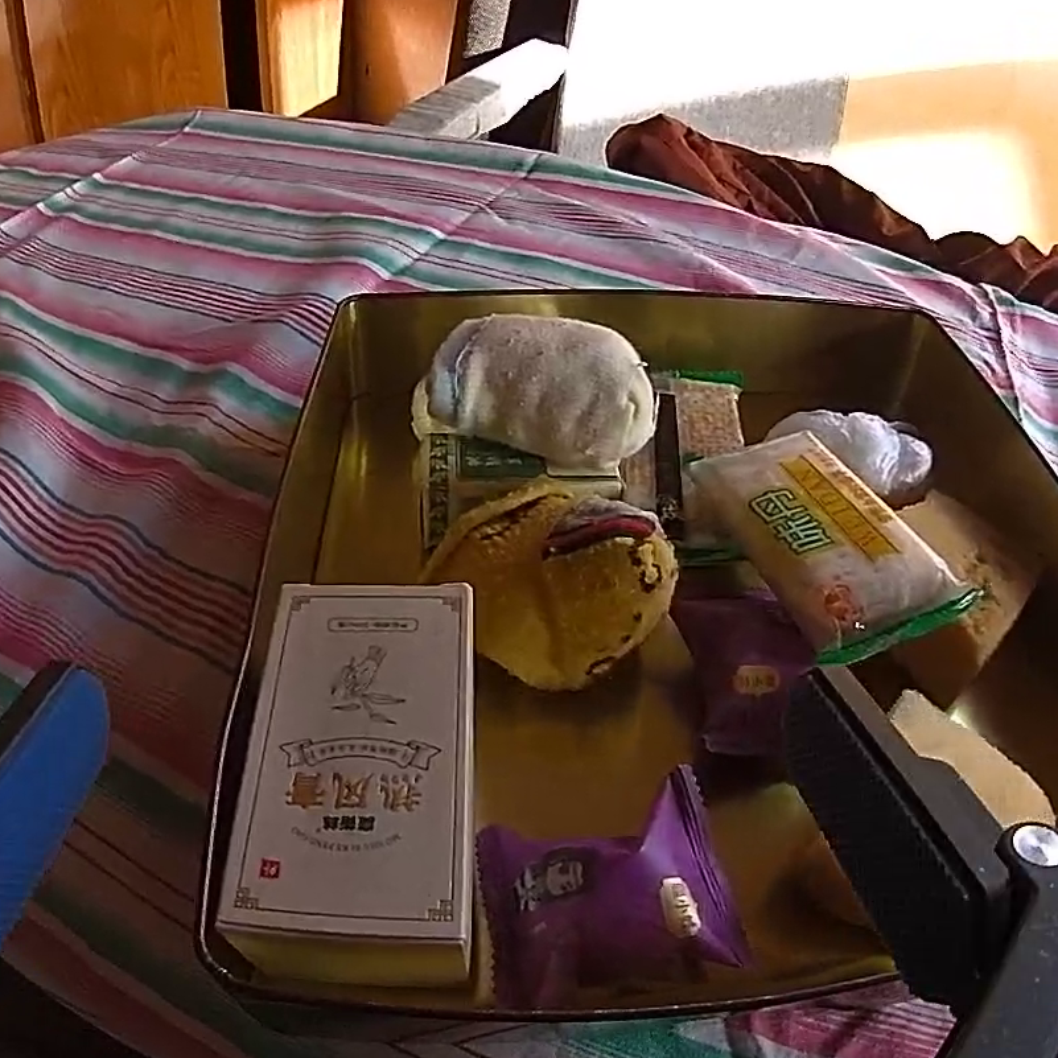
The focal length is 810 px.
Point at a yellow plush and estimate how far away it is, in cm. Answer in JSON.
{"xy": [562, 583], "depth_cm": 22.0}
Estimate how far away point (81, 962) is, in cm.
17.1
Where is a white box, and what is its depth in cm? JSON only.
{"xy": [350, 774], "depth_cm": 16.7}
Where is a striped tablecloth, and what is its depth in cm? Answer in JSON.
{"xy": [27, 352], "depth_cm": 38.7}
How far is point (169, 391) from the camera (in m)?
0.377
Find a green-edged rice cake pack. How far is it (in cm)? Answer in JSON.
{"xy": [826, 543], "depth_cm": 22.2}
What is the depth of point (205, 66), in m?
1.078
